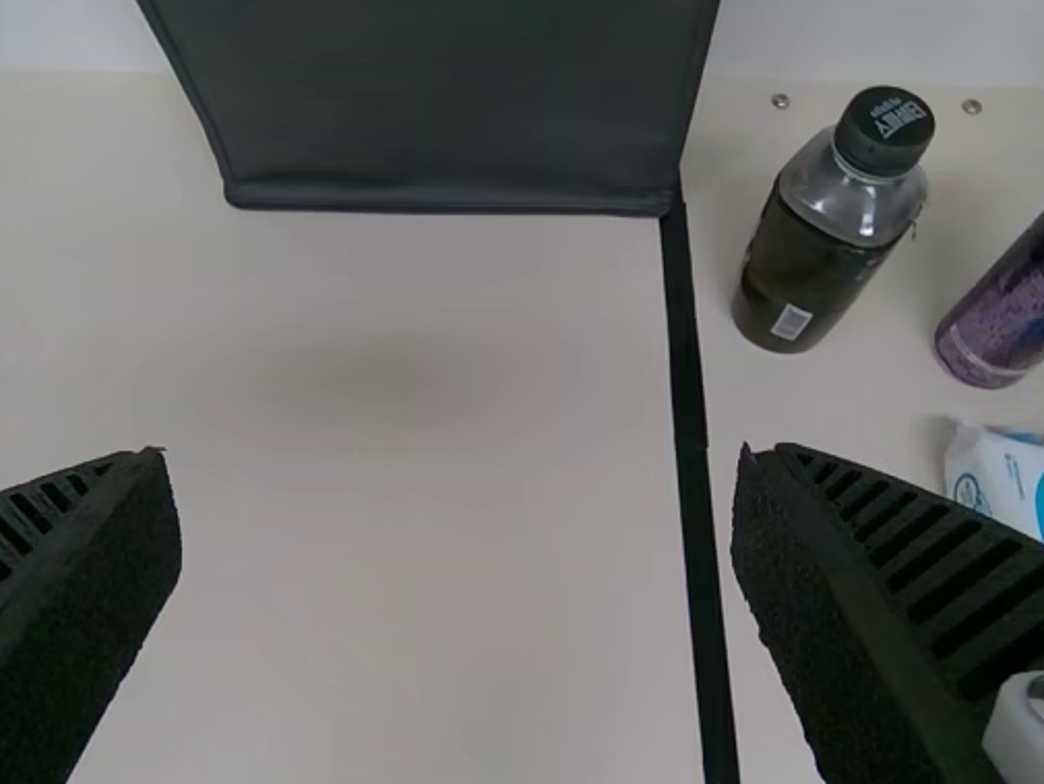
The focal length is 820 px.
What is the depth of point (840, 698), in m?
0.08
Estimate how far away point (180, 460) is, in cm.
47.0
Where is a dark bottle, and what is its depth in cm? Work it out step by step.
Location: (846, 199)
Opposite edges: (778, 176), (885, 257)
Span in the image = √((885 - 778)² + (257 - 176)²) = 134 px
Physical span ≈ 6.7 cm
Depth = focal length × physical span / span in the image = 820 × 6.7 / 134 = 41.0 cm
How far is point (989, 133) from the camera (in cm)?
58.1
